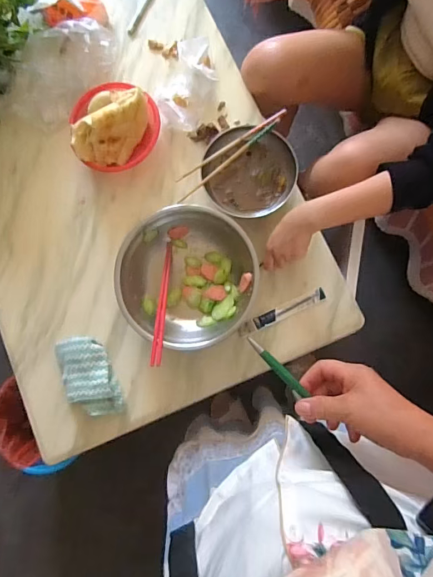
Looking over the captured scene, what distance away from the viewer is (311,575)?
0.244 m

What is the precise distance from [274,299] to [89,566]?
1.044m

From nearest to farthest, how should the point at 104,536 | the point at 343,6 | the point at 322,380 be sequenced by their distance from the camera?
the point at 322,380 → the point at 343,6 → the point at 104,536

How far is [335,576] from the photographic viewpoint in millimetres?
238

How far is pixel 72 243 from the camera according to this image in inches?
30.30

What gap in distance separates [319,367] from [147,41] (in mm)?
751

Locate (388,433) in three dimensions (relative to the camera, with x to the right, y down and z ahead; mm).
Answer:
(162, 135, 393)

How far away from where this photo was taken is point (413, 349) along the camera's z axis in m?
1.234

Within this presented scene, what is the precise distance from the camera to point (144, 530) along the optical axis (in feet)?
4.020

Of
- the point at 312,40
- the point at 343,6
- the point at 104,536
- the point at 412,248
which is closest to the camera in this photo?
the point at 312,40

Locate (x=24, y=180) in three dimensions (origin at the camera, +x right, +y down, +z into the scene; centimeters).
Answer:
(-39.0, -21.9, 78.4)

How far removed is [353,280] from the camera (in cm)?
82.3

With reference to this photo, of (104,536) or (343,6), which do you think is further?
(104,536)

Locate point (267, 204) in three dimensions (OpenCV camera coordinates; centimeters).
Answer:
(9.4, -15.7, 72.9)

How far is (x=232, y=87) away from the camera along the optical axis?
791mm

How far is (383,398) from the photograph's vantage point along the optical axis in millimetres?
410

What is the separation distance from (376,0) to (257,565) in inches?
38.41

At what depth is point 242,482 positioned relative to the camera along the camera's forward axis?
520 mm

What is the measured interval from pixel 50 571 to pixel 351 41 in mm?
1613

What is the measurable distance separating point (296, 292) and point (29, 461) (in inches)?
30.29

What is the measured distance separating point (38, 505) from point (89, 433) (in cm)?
74.7

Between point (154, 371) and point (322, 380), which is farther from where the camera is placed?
point (154, 371)

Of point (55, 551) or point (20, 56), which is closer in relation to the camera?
point (20, 56)
